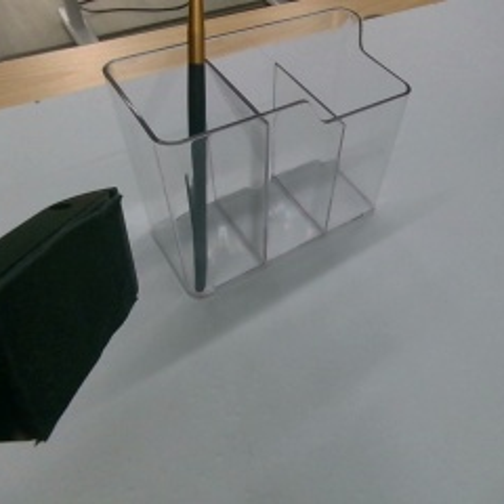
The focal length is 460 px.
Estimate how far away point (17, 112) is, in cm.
31.3
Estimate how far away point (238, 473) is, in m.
0.19
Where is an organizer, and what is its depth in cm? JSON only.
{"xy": [276, 133], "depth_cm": 18.2}
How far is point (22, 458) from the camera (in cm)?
18.2
